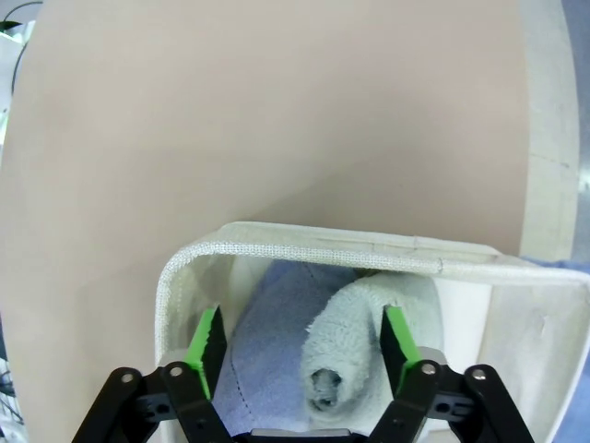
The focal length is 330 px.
Input: What's the straight distance from the spot at <450, 160> over to the spot at <461, 98>, in m? Just the number.
Output: 0.065
Input: How far into the scene is the spot at <78, 247>, counting from the camera, in m? Just the number.
Output: 0.290
Input: Which has the lower depth value, the grey-green cone towel at pixel <346, 354> or the spot at <146, 297>?
Output: grey-green cone towel at pixel <346, 354>
Input: Please give distance of the grey-green cone towel at pixel <346, 354> from the spot at <481, 141>. Give it in m. Just the number.
Output: 0.262
Input: distance from the spot at <265, 189> to the spot at <146, 297>, in m? Just the number.
Output: 0.154
Input: How far into the scene is the spot at <265, 189>, counting from the camera, in m? Just the number.
Output: 0.287
Input: Tell me the distance from the viewpoint to the spot at <461, 98>. Give it in m. Just the number.
Output: 0.281
Input: I want to know how far the spot at <135, 77> is from the spot at <78, 247>. Give it in m. Just the number.
Output: 0.179
